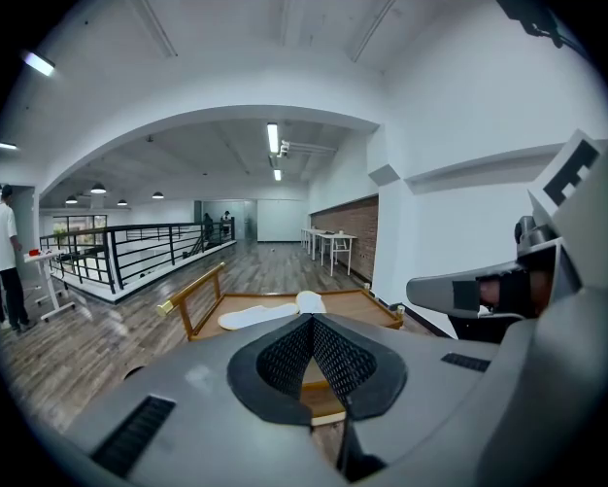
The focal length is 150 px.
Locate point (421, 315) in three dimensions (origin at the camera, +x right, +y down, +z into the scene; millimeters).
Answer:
(1195, 746, 1174)

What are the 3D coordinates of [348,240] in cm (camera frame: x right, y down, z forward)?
(89.0, -5.8, 288.2)

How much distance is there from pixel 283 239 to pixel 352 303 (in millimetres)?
5377

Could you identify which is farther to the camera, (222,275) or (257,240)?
(257,240)

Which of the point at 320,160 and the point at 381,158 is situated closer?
the point at 381,158

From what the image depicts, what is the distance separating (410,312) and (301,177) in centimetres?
556.9

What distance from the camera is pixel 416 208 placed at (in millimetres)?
1315

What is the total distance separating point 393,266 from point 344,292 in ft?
3.612

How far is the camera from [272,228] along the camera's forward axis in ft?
18.636

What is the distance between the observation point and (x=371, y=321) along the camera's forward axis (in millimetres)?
425

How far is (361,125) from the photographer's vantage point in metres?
1.329

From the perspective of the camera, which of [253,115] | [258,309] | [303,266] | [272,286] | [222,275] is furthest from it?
[303,266]

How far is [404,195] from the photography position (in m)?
1.297

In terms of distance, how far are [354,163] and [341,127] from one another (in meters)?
0.953

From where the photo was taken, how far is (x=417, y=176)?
1130 millimetres

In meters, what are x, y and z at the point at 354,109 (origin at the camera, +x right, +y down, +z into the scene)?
(0.531, -1.432, 1.184)

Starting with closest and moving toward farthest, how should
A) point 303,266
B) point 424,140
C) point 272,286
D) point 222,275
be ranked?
point 424,140 → point 272,286 → point 222,275 → point 303,266

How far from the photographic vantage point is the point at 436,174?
98.3 centimetres

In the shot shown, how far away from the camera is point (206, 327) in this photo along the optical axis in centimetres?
36.7

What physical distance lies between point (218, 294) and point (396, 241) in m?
1.590

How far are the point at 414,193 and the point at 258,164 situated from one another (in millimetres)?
4894

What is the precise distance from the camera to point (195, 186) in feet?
15.413

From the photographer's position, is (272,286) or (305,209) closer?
(272,286)
